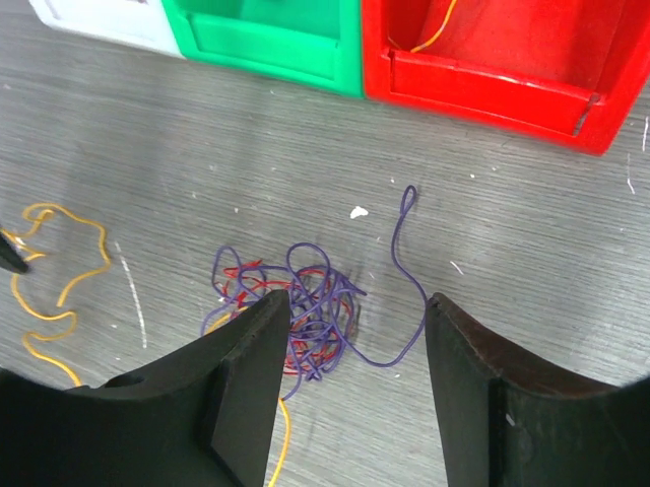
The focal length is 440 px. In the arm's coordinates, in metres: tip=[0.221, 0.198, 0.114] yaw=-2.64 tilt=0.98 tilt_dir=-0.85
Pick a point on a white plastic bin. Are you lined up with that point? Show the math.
White plastic bin: at (127, 22)
Where the gripper would land if lowered vertically: (414, 292)
Gap right in the picture ≈ -0.169 m
Gap up in the picture ≈ 0.164 m
Picture right, in the arm's axes = (cos(yaw), sin(yaw)) = (cos(-2.64), sin(-2.64)) = (-0.877, -0.481)
Picture up, in the arm's axes = (-sin(yaw), cos(yaw)) = (0.481, -0.877)
Move = gap right × picture right + gap up × picture up = -0.169 × (-0.877, -0.481) + 0.164 × (0.481, -0.877) = (0.227, -0.063) m
Target = tip + move = (0.221, 0.198) + (0.227, -0.063) = (0.448, 0.135) m
Distance to move = √(0.227² + (-0.063)²) = 0.236 m
Lined up (within 0.02 m)? 0.236 ≥ 0.02, so no
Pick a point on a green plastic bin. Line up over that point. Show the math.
Green plastic bin: at (288, 40)
Where the gripper would land if lowered vertically: (414, 292)
Gap right in the picture ≈ -0.056 m
Gap up in the picture ≈ 0.131 m
Picture right, in the arm's axes = (cos(yaw), sin(yaw)) = (cos(-2.64), sin(-2.64)) = (-0.877, -0.481)
Picture up, in the arm's axes = (-sin(yaw), cos(yaw)) = (0.481, -0.877)
Move = gap right × picture right + gap up × picture up = -0.056 × (-0.877, -0.481) + 0.131 × (0.481, -0.877) = (0.112, -0.088) m
Target = tip + move = (0.221, 0.198) + (0.112, -0.088) = (0.333, 0.110) m
Distance to move = √(0.112² + (-0.088)²) = 0.142 m
Already lined up (within 0.02 m)? 0.142 ≥ 0.02, so no
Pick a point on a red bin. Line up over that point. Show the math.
Red bin: at (549, 93)
Where the gripper would land if lowered vertically: (414, 292)
Gap right in the picture ≈ 0.068 m
Gap up in the picture ≈ 0.087 m
Picture right, in the arm's axes = (cos(yaw), sin(yaw)) = (cos(-2.64), sin(-2.64)) = (-0.877, -0.481)
Picture up, in the arm's axes = (-sin(yaw), cos(yaw)) = (0.481, -0.877)
Move = gap right × picture right + gap up × picture up = 0.068 × (-0.877, -0.481) + 0.087 × (0.481, -0.877) = (-0.018, -0.109) m
Target = tip + move = (0.221, 0.198) + (-0.018, -0.109) = (0.203, 0.089) m
Distance to move = √((-0.018)² + (-0.109)²) = 0.110 m
Already lined up (within 0.02 m)? 0.110 ≥ 0.02, so no
